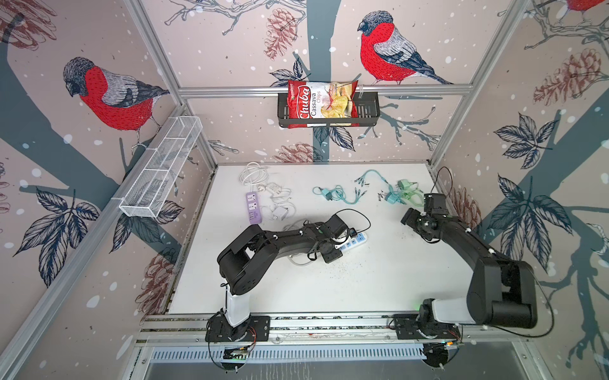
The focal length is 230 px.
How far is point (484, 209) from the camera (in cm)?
91.6
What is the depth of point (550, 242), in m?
0.659
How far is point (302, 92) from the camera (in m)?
0.894
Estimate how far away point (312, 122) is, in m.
0.919
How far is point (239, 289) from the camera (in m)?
0.478
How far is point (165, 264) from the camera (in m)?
0.876
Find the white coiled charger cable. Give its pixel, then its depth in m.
(257, 174), 1.187 m
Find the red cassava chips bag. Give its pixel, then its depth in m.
(306, 99), 0.907 m
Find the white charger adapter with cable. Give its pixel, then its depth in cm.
(283, 208), 103.4 cm
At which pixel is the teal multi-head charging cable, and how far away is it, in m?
(361, 180), 1.163 m
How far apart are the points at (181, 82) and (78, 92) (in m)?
0.420
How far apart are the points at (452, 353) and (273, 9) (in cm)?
124.5
